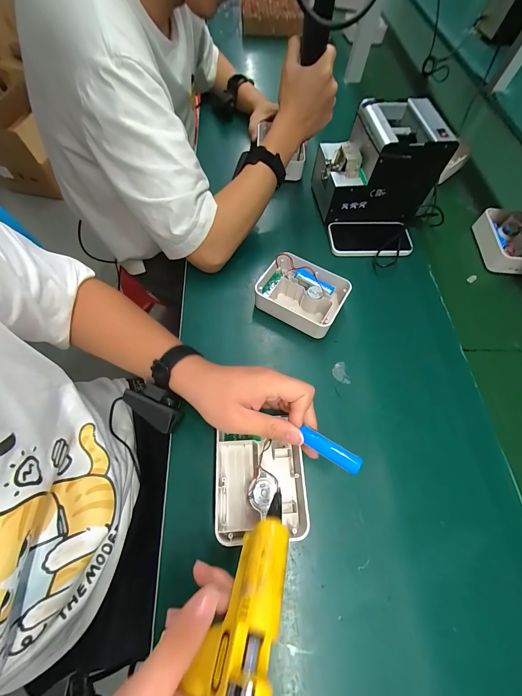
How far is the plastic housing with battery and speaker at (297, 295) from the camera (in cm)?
43.5
